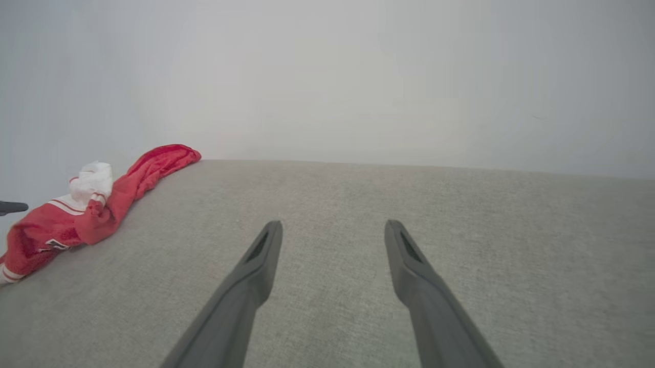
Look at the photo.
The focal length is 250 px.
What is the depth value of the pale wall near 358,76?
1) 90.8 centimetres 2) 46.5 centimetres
2)
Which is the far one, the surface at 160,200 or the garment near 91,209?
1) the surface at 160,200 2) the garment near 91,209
1)
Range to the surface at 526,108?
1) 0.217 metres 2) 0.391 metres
2)
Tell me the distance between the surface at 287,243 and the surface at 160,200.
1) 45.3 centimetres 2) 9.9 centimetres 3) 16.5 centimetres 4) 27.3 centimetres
4)
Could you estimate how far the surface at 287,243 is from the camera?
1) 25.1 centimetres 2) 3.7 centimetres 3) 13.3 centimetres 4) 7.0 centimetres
1)
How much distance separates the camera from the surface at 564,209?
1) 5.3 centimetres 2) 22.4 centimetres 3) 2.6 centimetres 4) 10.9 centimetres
2)
